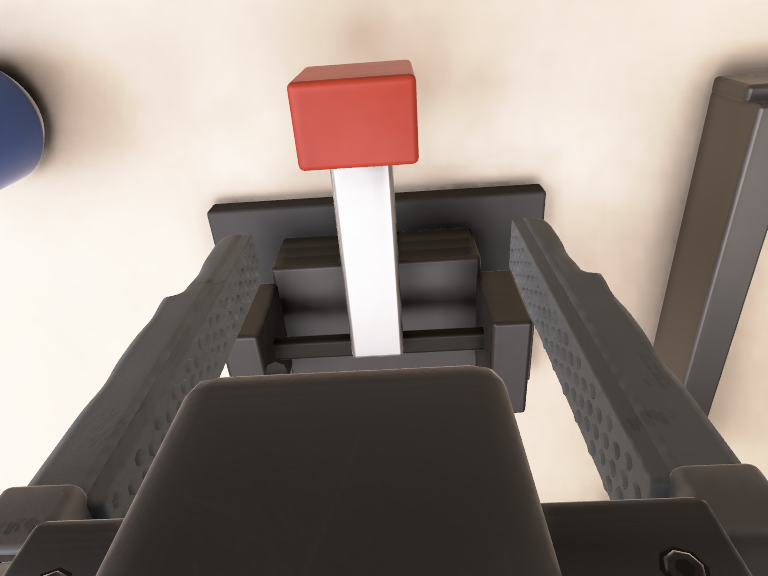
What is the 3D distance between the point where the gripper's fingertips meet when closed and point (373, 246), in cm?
2.8

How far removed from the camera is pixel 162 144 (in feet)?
0.849

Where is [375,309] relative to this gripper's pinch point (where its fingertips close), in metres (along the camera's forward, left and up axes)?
(0.042, 0.003, -0.021)

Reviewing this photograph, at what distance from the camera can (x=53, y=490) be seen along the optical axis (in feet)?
0.254

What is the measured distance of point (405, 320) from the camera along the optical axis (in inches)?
9.91

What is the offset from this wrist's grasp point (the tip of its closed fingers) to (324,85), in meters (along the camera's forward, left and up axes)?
(-0.009, 0.018, 0.050)

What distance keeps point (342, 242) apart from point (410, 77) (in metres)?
0.064

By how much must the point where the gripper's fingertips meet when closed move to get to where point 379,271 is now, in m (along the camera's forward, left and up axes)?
(0.033, 0.001, -0.006)

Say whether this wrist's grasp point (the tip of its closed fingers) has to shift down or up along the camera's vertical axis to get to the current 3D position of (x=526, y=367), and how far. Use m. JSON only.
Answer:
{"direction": "down", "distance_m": 0.044}

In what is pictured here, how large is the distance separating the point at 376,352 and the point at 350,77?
0.110m

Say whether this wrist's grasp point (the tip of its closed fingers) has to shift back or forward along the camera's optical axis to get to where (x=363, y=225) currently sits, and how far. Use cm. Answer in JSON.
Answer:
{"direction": "forward", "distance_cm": 2.4}

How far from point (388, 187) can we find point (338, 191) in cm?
1.8

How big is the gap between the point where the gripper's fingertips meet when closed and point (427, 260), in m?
0.071

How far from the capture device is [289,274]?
0.240 metres

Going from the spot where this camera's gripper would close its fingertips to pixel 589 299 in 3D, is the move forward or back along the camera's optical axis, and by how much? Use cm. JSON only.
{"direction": "back", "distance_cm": 5.1}

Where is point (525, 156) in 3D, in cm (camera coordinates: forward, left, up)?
(26.0, -7.0, 6.5)

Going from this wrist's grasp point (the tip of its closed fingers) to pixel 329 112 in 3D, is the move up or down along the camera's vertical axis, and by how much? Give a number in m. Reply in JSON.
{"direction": "up", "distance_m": 0.043}

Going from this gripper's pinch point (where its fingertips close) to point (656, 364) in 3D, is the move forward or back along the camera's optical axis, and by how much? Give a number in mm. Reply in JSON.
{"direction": "back", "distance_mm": 71}

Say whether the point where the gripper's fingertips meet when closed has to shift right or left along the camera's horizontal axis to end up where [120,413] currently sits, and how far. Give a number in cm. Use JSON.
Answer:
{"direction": "left", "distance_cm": 4.7}

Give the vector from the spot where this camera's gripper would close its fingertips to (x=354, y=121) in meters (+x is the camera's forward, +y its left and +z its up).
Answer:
(-0.004, 0.009, 0.040)
